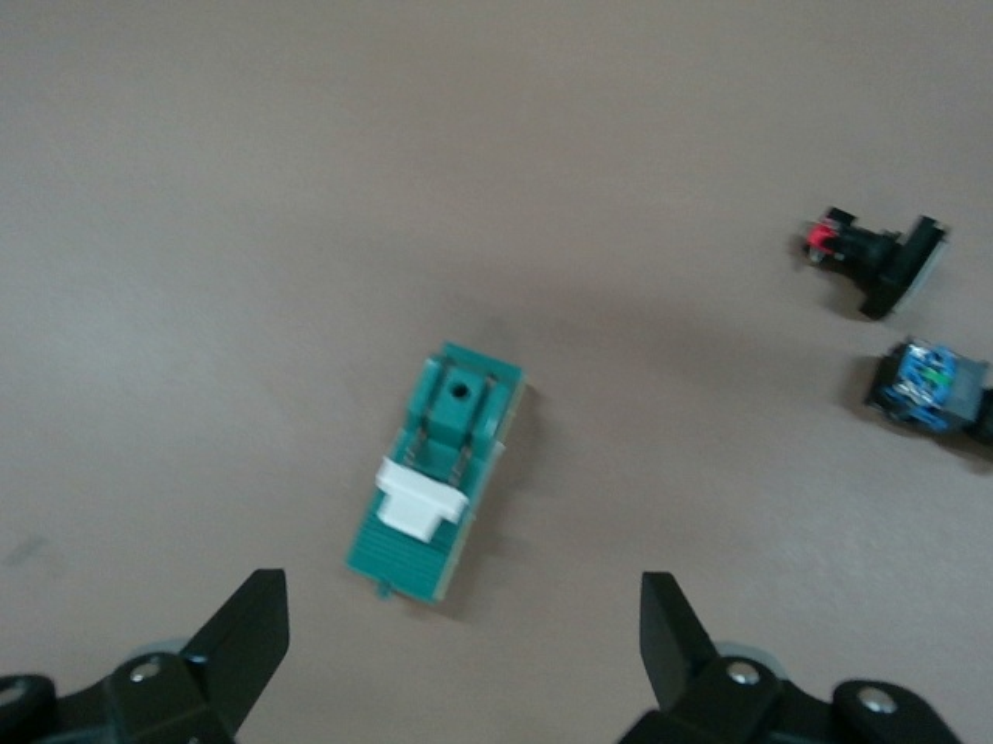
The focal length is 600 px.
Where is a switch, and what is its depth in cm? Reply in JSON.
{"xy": [442, 473], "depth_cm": 27.7}
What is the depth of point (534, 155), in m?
0.37
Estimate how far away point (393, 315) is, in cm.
33.9
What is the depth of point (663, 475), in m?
0.31
